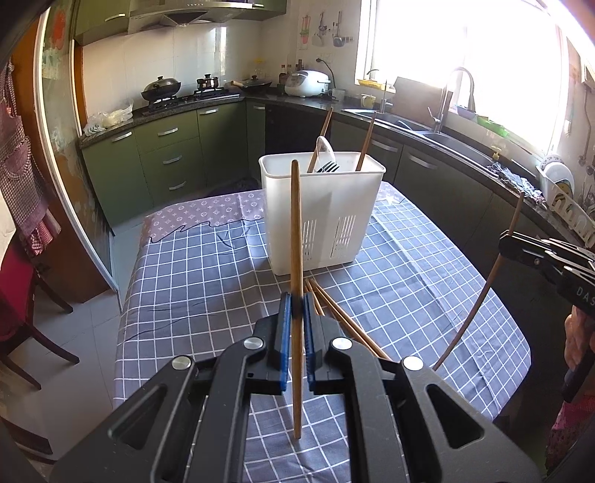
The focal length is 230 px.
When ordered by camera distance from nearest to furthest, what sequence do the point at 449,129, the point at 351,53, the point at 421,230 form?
the point at 421,230 → the point at 449,129 → the point at 351,53

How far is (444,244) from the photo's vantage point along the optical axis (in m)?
0.400

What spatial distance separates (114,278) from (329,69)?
2.132m

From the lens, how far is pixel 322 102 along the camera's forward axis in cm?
124.0

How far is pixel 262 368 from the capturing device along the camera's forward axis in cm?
7.2

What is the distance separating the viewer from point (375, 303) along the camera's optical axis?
298 mm

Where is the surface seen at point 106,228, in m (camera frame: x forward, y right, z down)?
(1.279, -1.420, -0.114)

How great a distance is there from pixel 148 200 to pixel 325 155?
1.686 meters

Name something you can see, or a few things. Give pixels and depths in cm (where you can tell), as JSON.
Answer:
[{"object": "blue checked cloth", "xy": [208, 268], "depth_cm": 33.3}, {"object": "red chair", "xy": [22, 297]}, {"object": "white utensil holder", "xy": [323, 211], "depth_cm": 26.5}, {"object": "wooden chopstick", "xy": [295, 237]}]

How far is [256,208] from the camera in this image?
17.75 inches

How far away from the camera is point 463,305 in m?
0.289

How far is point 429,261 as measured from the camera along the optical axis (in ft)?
1.193

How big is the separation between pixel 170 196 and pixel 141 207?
26.2 centimetres

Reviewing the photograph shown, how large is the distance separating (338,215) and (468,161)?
29.28 inches

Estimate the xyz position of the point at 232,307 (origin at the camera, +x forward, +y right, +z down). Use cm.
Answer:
(28.6, -8.3, 8.4)

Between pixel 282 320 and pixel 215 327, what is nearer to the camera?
pixel 282 320

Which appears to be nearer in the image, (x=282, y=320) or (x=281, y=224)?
(x=282, y=320)

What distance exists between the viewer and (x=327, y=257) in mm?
326
